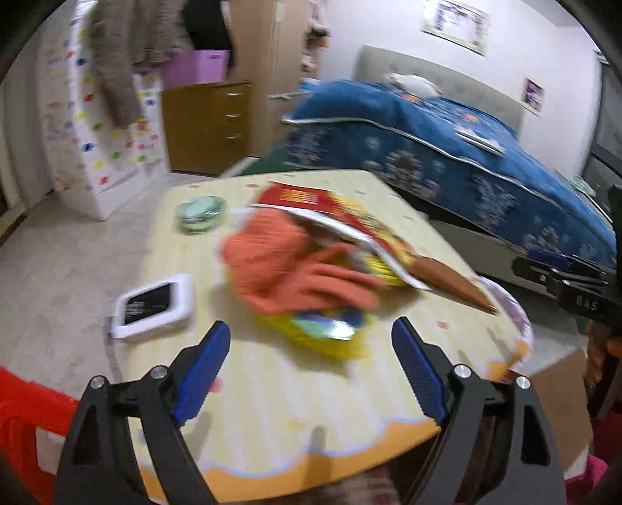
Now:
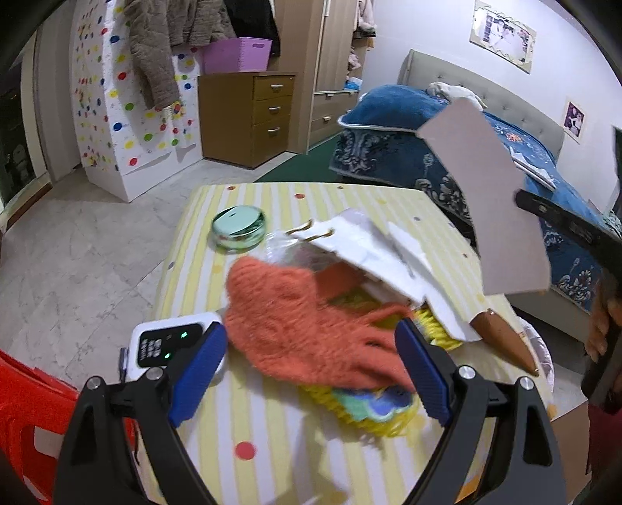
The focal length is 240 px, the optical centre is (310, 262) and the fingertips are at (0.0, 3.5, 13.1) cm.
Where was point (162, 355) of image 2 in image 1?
[145, 311]
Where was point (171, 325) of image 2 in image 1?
[150, 289]
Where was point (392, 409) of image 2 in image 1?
[345, 328]
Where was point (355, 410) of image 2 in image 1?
[311, 331]
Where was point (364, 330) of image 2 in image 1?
[314, 265]
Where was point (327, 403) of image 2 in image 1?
[287, 330]
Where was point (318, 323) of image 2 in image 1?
[279, 262]
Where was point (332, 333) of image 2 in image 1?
[288, 270]
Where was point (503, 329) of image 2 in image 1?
[447, 273]
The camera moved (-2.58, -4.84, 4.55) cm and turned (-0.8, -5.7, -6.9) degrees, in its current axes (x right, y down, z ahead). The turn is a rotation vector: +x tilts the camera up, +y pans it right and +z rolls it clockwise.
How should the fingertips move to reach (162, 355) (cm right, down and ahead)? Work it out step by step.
In image 1: (145, 311)
Lens distortion: too large to triangulate
Estimated depth ≈ 15.8 cm
Right of the camera ≈ -12.1 cm
Down from the camera ≈ 7.6 cm
From the fingertips = (right, down, depth) - fingertips = (-12.1, 7.6, 15.8) - (0.0, 3.5, 13.1) = (-12.1, 4.1, 2.7) cm
Between the fingers? no
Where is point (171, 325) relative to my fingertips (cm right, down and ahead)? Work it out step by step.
In image 1: (150, 289)
Lens distortion: too large to triangulate
Estimated depth ≈ 17.8 cm
Right of the camera ≈ -12.1 cm
Down from the camera ≈ 5.5 cm
From the fingertips = (right, down, depth) - fingertips = (-12.1, 5.5, 17.8) - (0.0, 3.5, 13.1) = (-12.1, 2.0, 4.7) cm
Between the fingers? no
